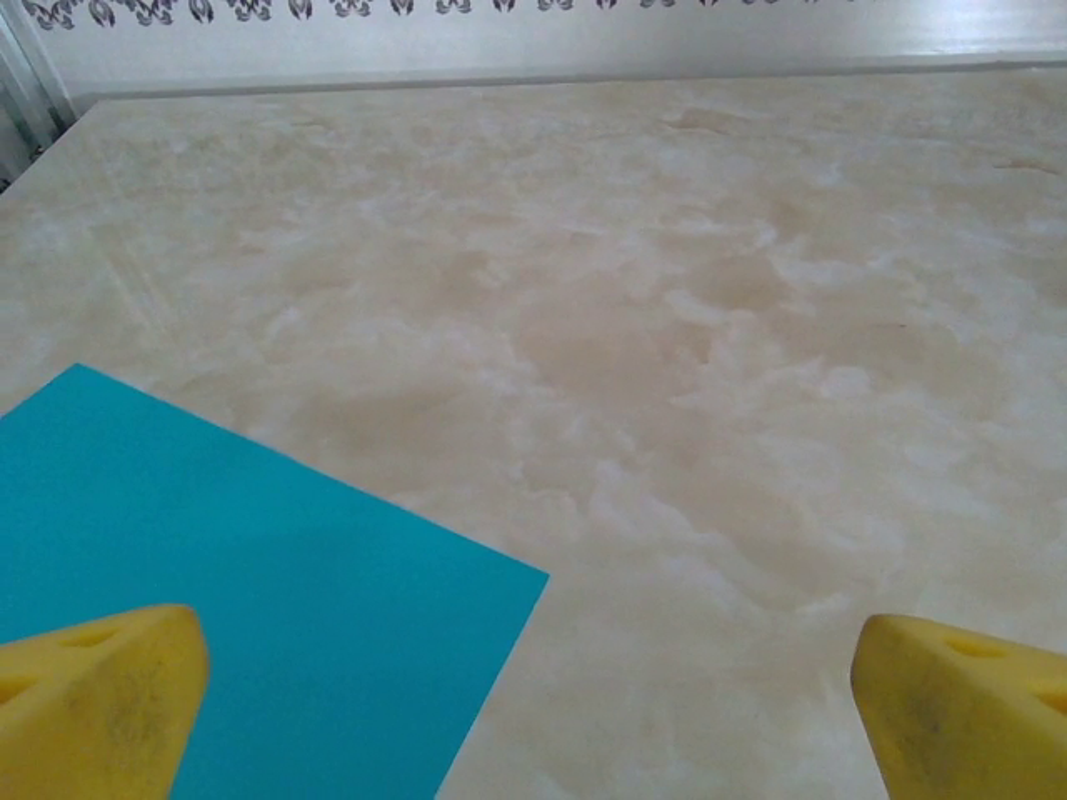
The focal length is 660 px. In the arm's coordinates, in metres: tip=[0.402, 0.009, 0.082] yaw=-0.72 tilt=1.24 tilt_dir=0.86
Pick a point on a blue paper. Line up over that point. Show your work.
Blue paper: at (360, 624)
Going straight down, the gripper lands at: (528, 784)
Offset right in the image ≈ -0.044 m
Offset up in the image ≈ 0.036 m
Image right, in the arm's axes = (cos(yaw), sin(yaw)) = (cos(-0.72), sin(-0.72)) = (0.752, -0.659)
Image up, in the arm's axes = (-sin(yaw), cos(yaw)) = (0.659, 0.752)
Move = offset right * image right + offset up * image up = -0.044 * (0.752, -0.659) + 0.036 * (0.659, 0.752) = (-0.009, 0.056) m
New position = tip + move = (0.402, 0.009) + (-0.009, 0.056) = (0.393, 0.065) m
Distance to move = sqrt((-0.009)^2 + 0.056^2) = 0.057 m
Lined up already (within 0.02 m)? 0.057 >= 0.02, so no
